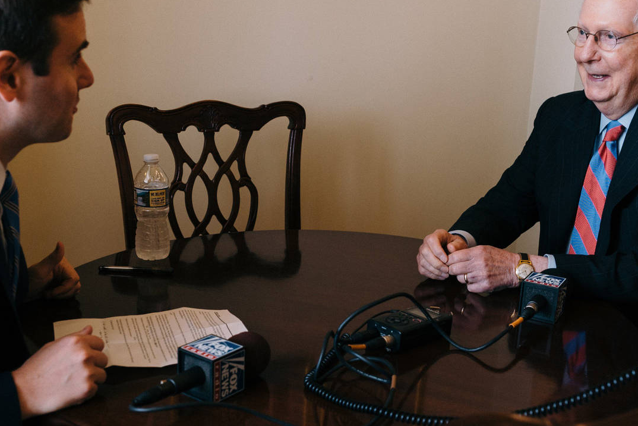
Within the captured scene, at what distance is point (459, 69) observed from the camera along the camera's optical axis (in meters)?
2.80

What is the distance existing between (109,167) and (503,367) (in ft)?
5.40

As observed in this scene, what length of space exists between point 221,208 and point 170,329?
4.65 feet

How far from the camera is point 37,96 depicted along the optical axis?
103cm

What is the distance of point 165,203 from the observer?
158cm

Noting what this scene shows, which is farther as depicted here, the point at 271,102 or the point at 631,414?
the point at 271,102

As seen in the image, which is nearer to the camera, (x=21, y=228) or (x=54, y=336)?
(x=54, y=336)

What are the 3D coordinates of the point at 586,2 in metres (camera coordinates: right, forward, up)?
(0.64, 1.75, 0.51)

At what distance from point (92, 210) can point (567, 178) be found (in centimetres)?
154

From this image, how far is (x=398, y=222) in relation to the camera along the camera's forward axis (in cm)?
291

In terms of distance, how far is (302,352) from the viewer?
1186 millimetres

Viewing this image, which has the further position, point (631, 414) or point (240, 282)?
point (240, 282)

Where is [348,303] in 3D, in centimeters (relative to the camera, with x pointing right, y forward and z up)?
(6, 140, -17)

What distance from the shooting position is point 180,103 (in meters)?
2.44

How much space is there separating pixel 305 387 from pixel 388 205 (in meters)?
1.84

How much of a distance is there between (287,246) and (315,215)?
3.34ft

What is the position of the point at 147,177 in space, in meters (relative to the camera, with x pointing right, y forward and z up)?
(-0.45, 1.84, 0.09)

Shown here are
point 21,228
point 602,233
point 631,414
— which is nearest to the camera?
point 631,414

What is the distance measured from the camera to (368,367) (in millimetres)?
1146

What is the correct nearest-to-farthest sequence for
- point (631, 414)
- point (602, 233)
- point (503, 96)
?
1. point (631, 414)
2. point (602, 233)
3. point (503, 96)

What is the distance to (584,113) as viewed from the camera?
1.86m

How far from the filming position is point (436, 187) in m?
2.93

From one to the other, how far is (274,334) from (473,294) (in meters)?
0.46
